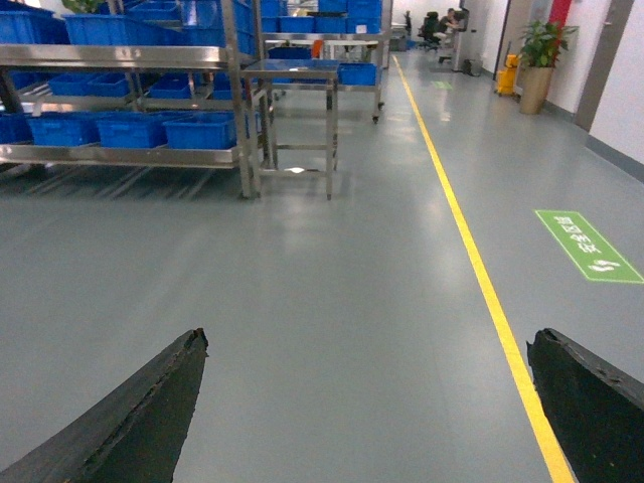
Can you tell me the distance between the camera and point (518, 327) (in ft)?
5.185

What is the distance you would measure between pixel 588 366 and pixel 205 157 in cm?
246.4

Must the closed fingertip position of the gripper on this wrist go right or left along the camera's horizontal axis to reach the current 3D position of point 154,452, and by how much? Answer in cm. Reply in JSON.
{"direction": "left", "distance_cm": 4.2}

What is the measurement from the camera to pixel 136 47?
6.790 feet

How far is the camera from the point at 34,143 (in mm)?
2466

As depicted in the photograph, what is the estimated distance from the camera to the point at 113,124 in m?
2.366

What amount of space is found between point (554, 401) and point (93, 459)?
9.1 cm

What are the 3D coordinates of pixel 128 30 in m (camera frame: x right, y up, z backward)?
(-1.061, 1.164, -2.132)

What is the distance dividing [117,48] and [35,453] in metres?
2.516

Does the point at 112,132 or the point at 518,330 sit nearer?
the point at 518,330

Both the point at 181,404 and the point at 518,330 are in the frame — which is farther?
the point at 518,330

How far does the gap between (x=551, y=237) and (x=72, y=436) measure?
249.0cm

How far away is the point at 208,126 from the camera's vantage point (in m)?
2.290

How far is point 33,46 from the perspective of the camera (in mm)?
2097

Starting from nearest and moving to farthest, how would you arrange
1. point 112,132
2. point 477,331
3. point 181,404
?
1. point 181,404
2. point 477,331
3. point 112,132

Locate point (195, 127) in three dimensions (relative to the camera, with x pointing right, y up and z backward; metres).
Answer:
(-0.759, 0.702, -2.304)

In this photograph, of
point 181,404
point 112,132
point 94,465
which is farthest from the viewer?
point 112,132

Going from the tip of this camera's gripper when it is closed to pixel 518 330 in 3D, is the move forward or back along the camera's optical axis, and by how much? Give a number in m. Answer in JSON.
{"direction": "forward", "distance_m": 1.462}

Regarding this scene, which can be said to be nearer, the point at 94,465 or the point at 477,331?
the point at 94,465

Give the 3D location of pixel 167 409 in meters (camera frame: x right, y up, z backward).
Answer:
(-0.032, -0.031, -0.079)

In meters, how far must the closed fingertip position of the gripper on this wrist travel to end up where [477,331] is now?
1.586

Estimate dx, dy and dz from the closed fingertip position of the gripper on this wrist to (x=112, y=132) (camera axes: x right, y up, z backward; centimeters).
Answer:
(-129.2, 72.2, -228.6)

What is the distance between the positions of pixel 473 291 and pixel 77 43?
7.774 feet

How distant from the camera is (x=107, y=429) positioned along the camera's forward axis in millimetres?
66

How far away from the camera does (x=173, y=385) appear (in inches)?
3.16

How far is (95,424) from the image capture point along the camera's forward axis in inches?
2.65

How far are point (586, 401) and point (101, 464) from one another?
0.089 m
